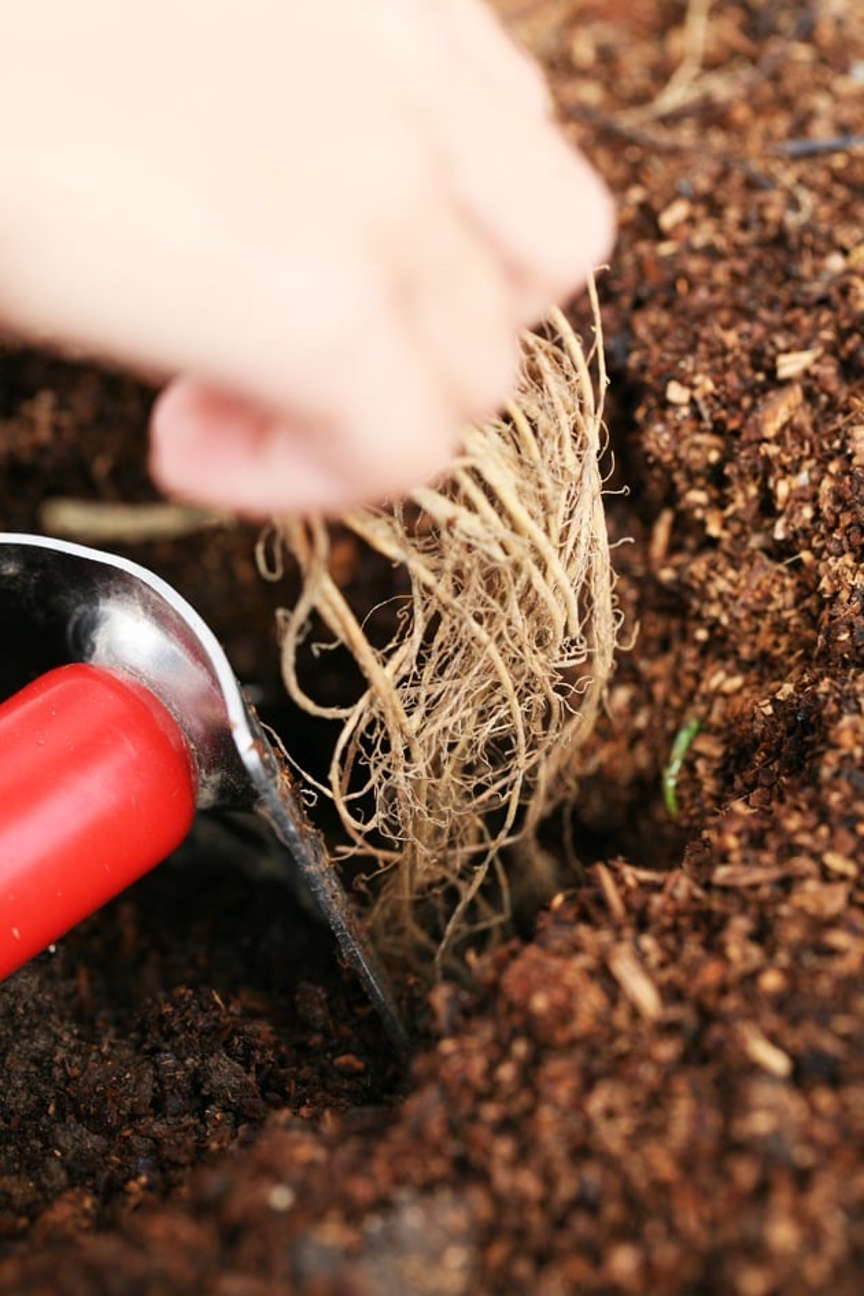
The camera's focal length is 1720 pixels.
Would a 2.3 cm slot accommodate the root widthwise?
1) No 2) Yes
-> 1) No
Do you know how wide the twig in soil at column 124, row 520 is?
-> 0.8 cm
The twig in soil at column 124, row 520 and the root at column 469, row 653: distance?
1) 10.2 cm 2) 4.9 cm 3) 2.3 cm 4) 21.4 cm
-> 1) 10.2 cm
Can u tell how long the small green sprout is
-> 1.9 cm
